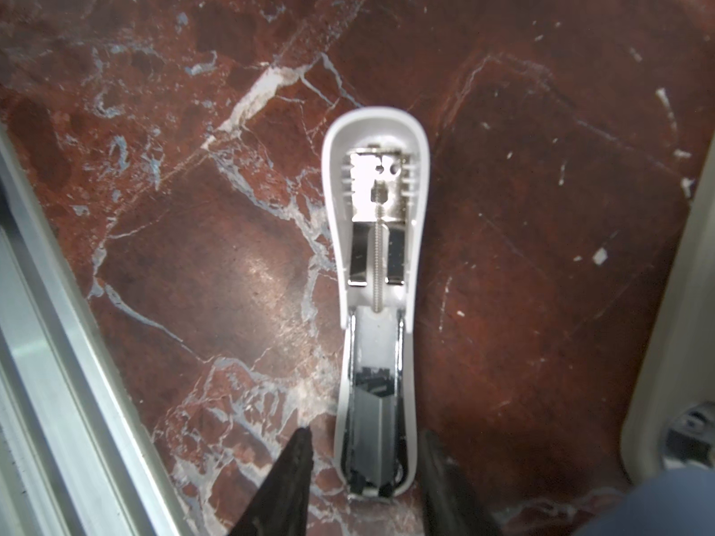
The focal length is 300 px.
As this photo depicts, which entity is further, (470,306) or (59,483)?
(59,483)

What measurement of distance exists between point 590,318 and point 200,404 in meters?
0.147

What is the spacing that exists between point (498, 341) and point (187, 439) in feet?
0.412

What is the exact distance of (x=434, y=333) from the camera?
108mm

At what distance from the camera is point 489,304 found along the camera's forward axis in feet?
0.345

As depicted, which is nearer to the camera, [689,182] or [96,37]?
[689,182]

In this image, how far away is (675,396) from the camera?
0.087 m

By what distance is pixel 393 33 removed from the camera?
0.119 metres

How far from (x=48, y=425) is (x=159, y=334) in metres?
0.066

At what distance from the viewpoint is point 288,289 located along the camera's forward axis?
0.119 meters

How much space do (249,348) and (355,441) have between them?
0.054 metres

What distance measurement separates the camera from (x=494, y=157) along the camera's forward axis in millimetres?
109

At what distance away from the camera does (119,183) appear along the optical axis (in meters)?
0.138

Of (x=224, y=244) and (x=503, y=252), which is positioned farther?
(x=224, y=244)

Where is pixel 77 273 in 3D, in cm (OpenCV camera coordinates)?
(-12.7, 0.2, 13.9)

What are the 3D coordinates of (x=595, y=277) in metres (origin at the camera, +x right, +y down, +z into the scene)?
(0.080, 0.003, 0.100)

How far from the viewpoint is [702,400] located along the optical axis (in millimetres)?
86

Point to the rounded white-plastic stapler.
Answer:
(375,232)
